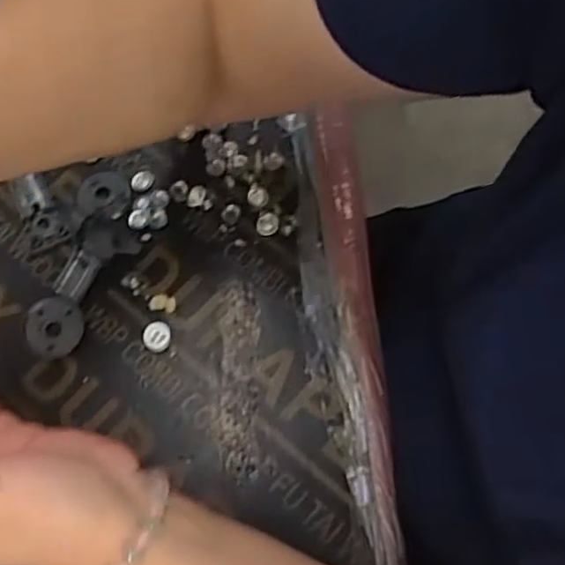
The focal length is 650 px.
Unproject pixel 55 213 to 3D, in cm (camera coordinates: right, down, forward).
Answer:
(-16.4, -4.9, 45.2)

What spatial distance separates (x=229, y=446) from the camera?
1.307 feet

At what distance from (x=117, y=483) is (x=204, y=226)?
0.721 feet

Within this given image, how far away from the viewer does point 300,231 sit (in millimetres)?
457

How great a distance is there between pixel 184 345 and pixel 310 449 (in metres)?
0.103

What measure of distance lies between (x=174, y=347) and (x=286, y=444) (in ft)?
0.311

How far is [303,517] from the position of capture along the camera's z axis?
38.4cm

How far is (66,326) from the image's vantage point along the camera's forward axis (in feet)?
1.375

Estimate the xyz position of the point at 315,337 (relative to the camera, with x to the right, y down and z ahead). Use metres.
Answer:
(0.019, 0.037, 0.432)

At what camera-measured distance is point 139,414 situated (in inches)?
15.79

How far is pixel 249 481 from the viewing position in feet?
1.281

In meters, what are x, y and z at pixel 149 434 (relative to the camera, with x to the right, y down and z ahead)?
(-0.084, 0.097, 0.396)

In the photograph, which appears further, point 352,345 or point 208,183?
point 208,183

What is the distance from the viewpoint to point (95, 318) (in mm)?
427

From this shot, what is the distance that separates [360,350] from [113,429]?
0.535ft

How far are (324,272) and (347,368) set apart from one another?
6.9cm

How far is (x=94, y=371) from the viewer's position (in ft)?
1.349

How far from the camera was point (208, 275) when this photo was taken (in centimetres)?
44.4
